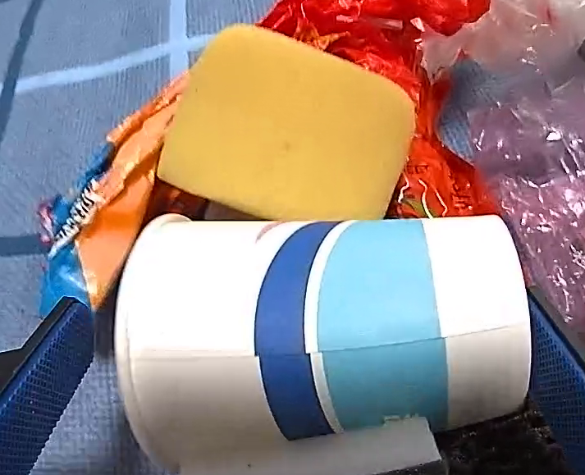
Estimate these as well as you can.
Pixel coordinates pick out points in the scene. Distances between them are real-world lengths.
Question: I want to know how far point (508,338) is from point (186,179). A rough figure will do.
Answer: 93 millimeters

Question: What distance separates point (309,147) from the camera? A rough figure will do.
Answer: 142 millimeters

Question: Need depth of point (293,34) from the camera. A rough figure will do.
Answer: 167 millimeters

